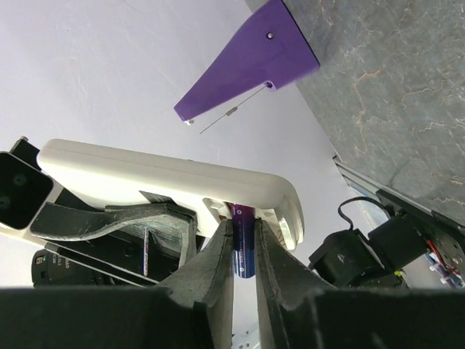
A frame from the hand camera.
The distance separating the bluish-purple battery located at [241, 211] from the fingertips is 17 mm.
